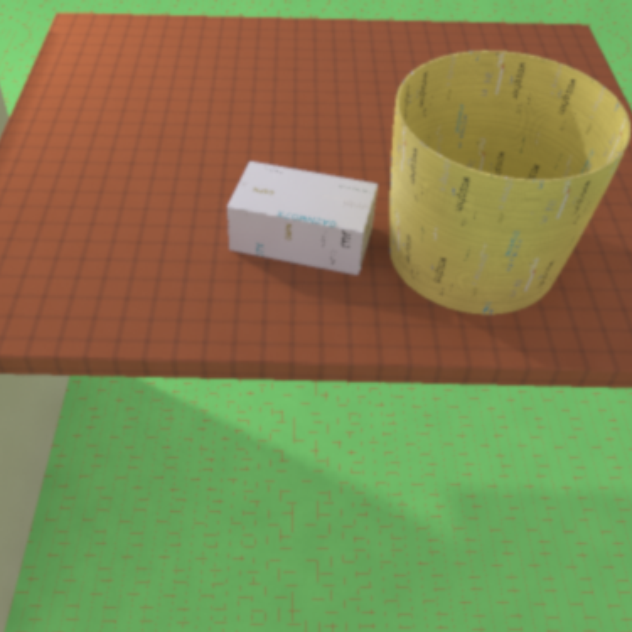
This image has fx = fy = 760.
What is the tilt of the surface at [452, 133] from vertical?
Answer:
approximately 5 degrees
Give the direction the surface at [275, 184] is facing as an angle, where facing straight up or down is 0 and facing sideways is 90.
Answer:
approximately 0 degrees
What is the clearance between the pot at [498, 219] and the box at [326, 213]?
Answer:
approximately 17 mm
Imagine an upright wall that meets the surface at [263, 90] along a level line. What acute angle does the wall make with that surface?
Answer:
approximately 90 degrees
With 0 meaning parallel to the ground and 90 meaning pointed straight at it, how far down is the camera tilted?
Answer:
approximately 48 degrees
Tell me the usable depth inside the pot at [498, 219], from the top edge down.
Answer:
approximately 175 mm
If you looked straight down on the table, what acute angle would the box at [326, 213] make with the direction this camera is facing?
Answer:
approximately 80 degrees
